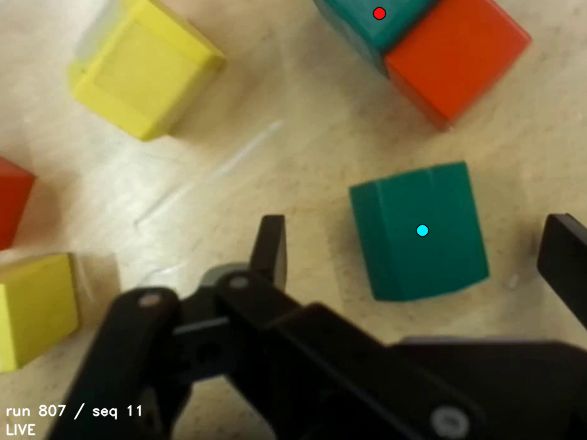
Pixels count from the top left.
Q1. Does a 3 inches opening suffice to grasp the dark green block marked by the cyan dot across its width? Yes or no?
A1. Yes.

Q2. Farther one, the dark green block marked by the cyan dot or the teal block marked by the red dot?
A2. dark green block

